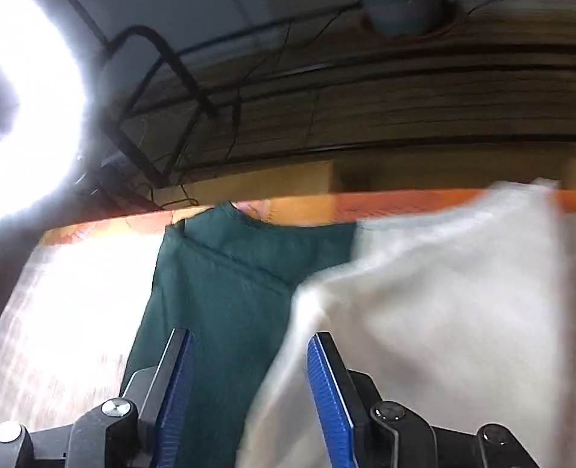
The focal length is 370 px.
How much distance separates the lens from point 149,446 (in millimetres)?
67

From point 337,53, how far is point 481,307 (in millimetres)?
501

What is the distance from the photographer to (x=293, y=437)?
0.18 metres

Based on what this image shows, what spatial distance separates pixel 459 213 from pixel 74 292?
14.12 inches

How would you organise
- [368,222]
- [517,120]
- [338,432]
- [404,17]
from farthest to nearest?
[517,120]
[404,17]
[368,222]
[338,432]

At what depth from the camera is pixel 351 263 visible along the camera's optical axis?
0.747 ft

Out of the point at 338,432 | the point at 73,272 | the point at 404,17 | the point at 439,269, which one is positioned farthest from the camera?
the point at 404,17

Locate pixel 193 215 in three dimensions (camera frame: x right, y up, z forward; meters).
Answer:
(-0.082, 0.016, 0.315)

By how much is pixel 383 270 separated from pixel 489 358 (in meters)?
0.08

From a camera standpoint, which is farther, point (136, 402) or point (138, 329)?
point (138, 329)

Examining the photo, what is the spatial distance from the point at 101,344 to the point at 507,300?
301 millimetres

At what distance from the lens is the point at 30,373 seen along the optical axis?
298 millimetres

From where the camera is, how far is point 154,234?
0.33 m

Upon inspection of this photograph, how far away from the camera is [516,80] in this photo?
2.187 feet

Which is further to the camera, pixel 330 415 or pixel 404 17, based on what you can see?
pixel 404 17

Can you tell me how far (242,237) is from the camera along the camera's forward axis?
268mm

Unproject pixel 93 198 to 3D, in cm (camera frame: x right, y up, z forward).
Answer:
(-23.6, 4.5, 40.5)

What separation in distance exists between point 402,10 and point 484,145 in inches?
11.69

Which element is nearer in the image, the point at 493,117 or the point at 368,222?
the point at 368,222

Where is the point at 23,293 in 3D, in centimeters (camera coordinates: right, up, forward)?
(-34.9, -7.9, 39.6)

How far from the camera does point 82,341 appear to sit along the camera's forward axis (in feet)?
0.94

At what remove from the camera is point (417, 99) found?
0.73 metres

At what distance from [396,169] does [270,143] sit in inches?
11.63
